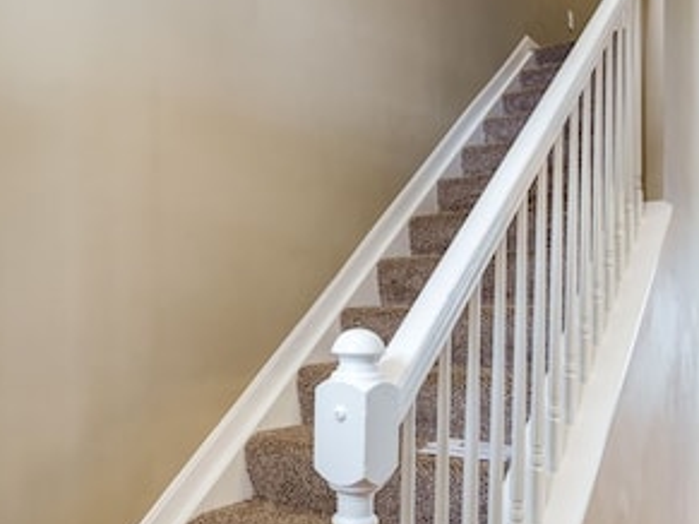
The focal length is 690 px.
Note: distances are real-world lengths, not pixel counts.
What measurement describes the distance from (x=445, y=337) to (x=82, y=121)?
1081mm

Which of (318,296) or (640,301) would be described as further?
(318,296)

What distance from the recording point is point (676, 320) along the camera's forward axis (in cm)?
211

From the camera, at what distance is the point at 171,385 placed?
5.83 ft

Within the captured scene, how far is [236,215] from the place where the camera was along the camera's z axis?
6.56ft

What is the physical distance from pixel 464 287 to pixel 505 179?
283 millimetres

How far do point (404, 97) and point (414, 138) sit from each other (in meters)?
0.16

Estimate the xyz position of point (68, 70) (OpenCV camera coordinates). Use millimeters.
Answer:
(-633, -426, 1631)

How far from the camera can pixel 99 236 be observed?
166 centimetres

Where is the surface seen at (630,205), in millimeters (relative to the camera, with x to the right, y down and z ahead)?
(790, -154, 1936)

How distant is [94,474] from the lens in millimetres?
1590

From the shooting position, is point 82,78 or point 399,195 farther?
point 399,195

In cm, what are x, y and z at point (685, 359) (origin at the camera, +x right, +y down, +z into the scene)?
(112, 33, 224)

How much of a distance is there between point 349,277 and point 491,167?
0.88 meters

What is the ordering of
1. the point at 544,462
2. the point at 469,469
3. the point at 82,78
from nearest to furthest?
1. the point at 469,469
2. the point at 544,462
3. the point at 82,78

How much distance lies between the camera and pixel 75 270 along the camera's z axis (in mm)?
1600

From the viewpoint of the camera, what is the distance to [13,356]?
4.85 feet

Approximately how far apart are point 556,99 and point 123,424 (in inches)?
48.6

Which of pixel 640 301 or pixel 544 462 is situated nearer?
pixel 544 462

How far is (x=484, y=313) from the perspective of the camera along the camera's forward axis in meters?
2.16

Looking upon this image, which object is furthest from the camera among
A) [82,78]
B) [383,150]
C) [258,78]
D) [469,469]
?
[383,150]

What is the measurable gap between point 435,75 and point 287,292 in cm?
129

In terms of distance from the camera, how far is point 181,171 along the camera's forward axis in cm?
186
